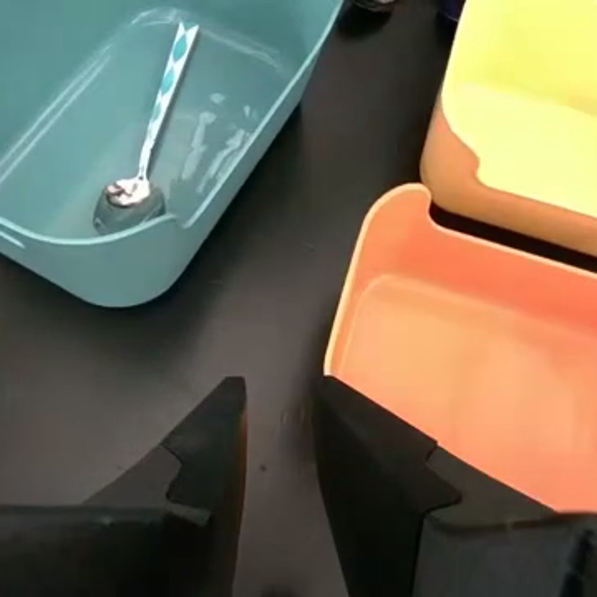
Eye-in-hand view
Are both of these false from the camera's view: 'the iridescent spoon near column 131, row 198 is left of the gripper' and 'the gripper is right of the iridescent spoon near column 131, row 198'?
No

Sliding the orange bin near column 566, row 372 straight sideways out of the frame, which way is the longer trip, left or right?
Left

